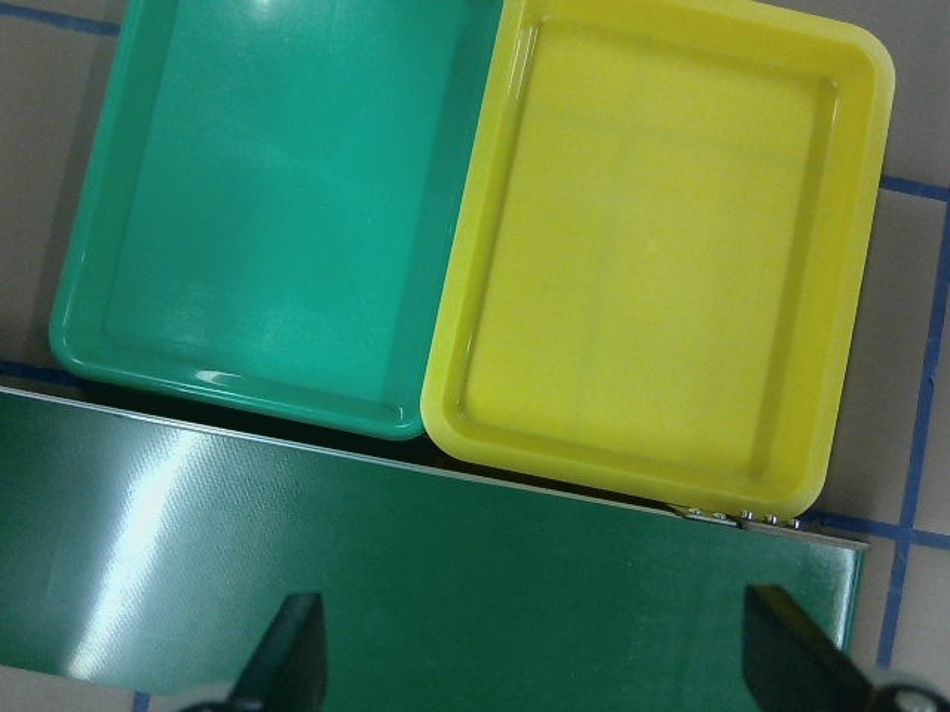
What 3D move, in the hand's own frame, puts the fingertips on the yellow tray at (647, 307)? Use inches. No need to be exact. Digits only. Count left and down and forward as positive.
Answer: (-4, -2, 12)
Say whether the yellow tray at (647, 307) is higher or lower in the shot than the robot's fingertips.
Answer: higher
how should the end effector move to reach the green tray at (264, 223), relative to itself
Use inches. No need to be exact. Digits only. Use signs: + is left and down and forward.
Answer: (6, -4, 12)
